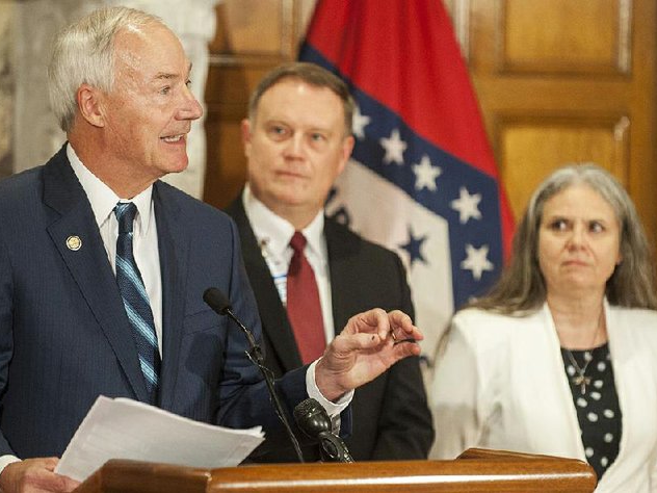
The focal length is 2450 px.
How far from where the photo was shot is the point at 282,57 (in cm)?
936

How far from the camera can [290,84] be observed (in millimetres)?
7321

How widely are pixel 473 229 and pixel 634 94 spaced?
1517 mm

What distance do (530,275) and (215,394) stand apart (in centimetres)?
275

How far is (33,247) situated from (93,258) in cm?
12

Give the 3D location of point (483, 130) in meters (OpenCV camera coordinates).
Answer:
(0.56, -0.42, 8.88)

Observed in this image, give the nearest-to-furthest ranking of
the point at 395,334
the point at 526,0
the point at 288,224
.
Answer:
the point at 395,334, the point at 288,224, the point at 526,0

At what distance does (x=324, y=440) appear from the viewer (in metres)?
4.17

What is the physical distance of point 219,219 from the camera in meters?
5.17

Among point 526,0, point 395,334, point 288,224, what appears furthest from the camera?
point 526,0

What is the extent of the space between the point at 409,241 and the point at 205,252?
3663mm

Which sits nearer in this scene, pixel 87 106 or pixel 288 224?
pixel 87 106

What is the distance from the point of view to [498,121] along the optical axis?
9794mm

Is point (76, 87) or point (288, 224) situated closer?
point (76, 87)

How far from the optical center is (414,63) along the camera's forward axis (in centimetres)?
881

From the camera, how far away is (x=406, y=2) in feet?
29.0

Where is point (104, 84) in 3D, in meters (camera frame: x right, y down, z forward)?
(-0.43, -0.31, 4.73)

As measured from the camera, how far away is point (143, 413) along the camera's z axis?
349 centimetres

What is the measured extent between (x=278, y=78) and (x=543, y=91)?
105 inches

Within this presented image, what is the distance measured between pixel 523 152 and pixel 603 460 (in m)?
2.97

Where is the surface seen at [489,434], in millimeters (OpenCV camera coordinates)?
(472, 551, 7193)

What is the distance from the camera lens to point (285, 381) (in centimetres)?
477

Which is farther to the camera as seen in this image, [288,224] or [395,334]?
[288,224]
